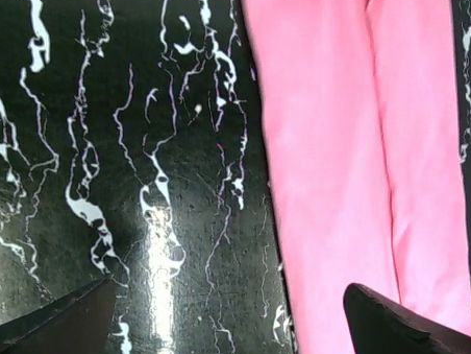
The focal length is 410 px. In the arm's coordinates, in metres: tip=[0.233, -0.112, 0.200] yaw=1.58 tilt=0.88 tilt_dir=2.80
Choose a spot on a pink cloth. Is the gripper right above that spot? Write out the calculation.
Pink cloth: at (355, 57)
Where the gripper would land: (139, 248)
Gap right in the image: about 0.201 m
Gap up in the image: about 0.179 m
Image right, in the arm's axes = (cos(yaw), sin(yaw)) = (cos(1.58), sin(1.58)) = (-0.009, 1.000)
Image up, in the arm's axes = (-sin(yaw), cos(yaw)) = (-1.000, -0.009)
Move = gap right * image right + gap up * image up = 0.201 * (-0.009, 1.000) + 0.179 * (-1.000, -0.009) = (-0.181, 0.199) m
Goal = tip + move = (0.233, -0.112) + (-0.181, 0.199) = (0.052, 0.087) m
Distance to move = sqrt((-0.181)^2 + 0.199^2) = 0.269 m
Lined up (within 0.02 m)? 0.269 >= 0.02, so no
